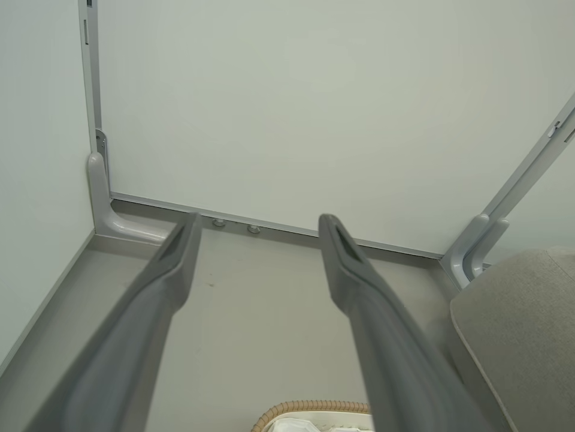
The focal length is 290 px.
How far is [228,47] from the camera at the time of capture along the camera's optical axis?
20.07 inches

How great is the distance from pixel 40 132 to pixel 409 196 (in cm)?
75.6

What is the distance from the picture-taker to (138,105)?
0.55 meters

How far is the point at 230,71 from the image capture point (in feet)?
1.76

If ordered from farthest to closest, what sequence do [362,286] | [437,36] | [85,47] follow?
[437,36], [85,47], [362,286]

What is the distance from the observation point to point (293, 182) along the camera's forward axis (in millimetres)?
703

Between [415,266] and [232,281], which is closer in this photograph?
[232,281]

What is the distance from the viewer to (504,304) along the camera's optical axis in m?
0.55

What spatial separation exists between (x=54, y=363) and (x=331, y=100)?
68.9cm

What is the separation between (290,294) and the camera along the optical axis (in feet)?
2.33

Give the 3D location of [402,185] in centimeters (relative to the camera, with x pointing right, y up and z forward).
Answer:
(27.6, 7.4, 73.9)

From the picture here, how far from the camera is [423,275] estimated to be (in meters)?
0.93

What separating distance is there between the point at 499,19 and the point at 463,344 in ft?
2.00

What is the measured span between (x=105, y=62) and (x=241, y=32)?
0.26 meters

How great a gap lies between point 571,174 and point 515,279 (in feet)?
1.40

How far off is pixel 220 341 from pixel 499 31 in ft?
2.57

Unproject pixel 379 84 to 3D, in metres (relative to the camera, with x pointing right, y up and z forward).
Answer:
(0.180, 0.259, 0.585)

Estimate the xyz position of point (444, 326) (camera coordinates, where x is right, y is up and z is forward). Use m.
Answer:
(0.392, -0.277, 0.783)

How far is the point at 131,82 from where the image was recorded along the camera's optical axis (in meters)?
0.52

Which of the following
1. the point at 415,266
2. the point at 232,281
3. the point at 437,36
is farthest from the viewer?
the point at 415,266

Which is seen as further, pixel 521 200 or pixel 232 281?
pixel 521 200

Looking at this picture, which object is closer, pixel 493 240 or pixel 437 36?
pixel 437 36

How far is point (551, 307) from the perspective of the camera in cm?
48.7
